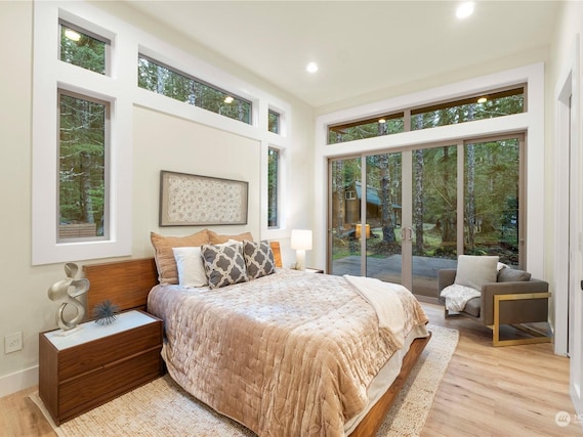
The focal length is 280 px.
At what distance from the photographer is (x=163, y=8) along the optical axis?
2820mm

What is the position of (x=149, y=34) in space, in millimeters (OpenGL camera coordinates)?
(-1441, 1875, -2949)

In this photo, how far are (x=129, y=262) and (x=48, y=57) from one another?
1.77m

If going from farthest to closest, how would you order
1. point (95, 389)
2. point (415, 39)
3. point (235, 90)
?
point (235, 90) → point (415, 39) → point (95, 389)

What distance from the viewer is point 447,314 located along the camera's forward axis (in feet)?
11.1

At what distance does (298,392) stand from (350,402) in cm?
26

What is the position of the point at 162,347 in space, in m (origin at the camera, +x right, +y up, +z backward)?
(-1.04, -1.05, -2.35)

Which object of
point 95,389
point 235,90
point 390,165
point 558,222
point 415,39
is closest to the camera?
point 95,389

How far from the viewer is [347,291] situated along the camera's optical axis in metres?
2.40

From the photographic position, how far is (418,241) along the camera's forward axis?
4.25m

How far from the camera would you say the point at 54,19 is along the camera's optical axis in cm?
235

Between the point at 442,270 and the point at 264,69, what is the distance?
3.55m

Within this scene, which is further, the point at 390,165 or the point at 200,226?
the point at 390,165

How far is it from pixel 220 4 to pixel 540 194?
13.2ft

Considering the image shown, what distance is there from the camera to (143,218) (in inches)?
115

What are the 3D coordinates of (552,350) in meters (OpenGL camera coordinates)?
(2.52, -1.27, -2.62)

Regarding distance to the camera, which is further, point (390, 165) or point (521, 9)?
point (390, 165)

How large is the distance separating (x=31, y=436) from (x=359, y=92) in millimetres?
5104

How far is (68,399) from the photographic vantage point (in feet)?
6.10

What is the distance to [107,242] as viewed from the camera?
8.72 ft

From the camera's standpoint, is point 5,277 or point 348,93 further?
point 348,93

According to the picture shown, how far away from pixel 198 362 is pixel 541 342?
3324 millimetres

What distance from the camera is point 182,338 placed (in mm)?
2188
